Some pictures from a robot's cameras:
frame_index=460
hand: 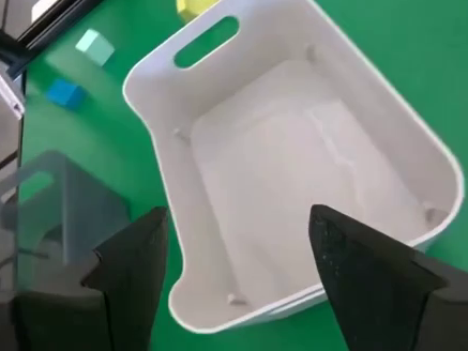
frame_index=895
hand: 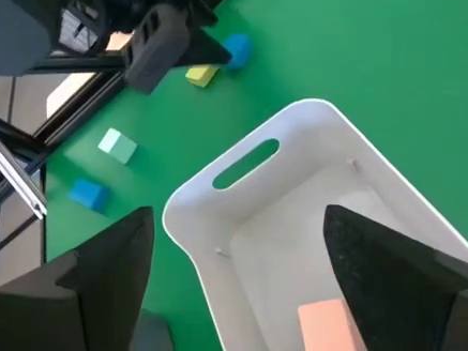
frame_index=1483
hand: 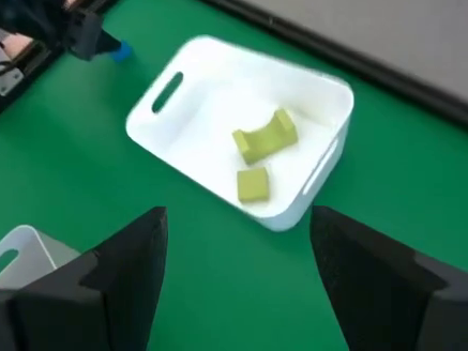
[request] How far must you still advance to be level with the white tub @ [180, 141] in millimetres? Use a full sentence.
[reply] Depth-wise, along the approach, the white tub @ [180, 141] lies in front of the fingers by 297 mm.
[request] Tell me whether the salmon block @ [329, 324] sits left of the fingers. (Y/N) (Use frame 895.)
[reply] N.
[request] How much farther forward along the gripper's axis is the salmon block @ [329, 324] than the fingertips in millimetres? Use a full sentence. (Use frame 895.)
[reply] Moving straight along its axis, the tool tip reaches the level of the salmon block @ [329, 324] after 55 mm.
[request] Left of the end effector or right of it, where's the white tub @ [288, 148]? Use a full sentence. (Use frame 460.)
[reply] To grasp the white tub @ [288, 148], the jaws have to slide right.
